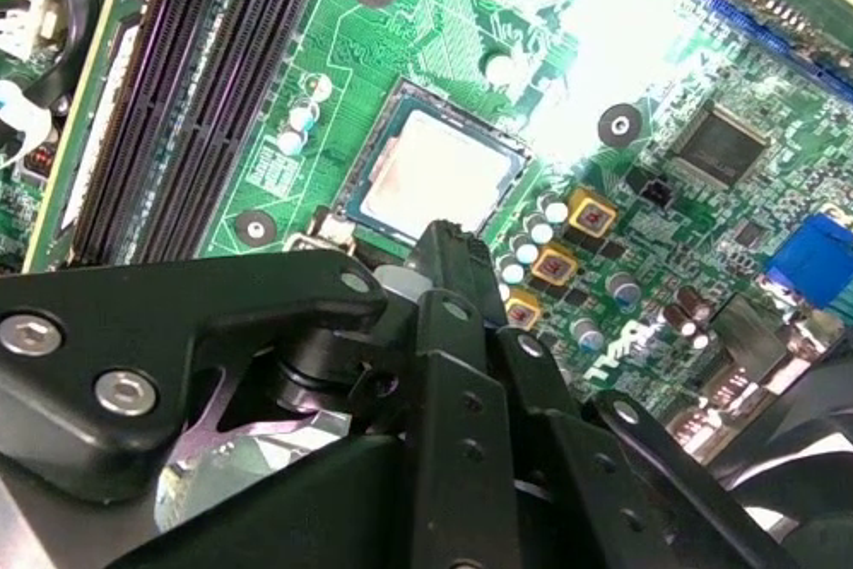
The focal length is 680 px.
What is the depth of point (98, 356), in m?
0.073
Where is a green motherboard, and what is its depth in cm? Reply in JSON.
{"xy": [496, 74], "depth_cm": 17.7}
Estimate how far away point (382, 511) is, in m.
0.077
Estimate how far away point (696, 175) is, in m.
0.192
